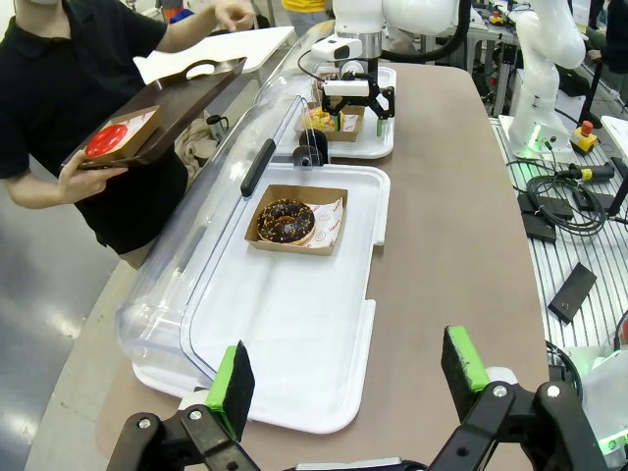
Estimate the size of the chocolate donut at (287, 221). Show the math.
Actual size ~ 9.1 cm
Edges: (257, 221), (314, 221)
Apparent size = 314 - 257 = 57 px
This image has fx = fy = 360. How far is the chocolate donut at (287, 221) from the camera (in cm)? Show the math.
Depth = focal length * actual size / apparent size = 360 * 9.1 / 57 = 57.5 cm
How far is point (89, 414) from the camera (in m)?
1.180
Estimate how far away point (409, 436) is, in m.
0.358
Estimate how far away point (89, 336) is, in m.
1.450
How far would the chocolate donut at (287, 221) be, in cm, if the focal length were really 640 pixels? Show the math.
Depth = focal length * actual size / apparent size = 640 * 9.1 / 57 = 102.2 cm
